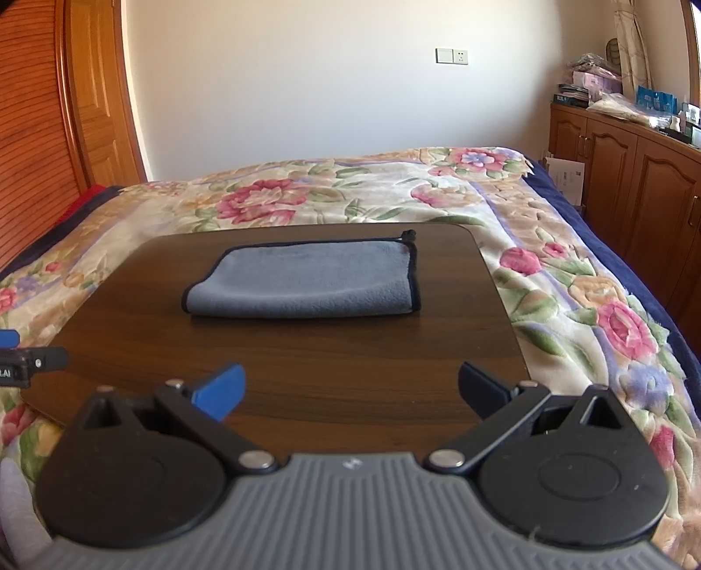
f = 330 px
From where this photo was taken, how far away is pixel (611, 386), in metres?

0.249

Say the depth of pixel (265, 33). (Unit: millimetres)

1262

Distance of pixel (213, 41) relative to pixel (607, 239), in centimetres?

218.4

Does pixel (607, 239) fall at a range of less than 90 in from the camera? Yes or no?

Yes.

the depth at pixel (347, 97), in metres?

1.462

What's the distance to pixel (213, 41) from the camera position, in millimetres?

1271

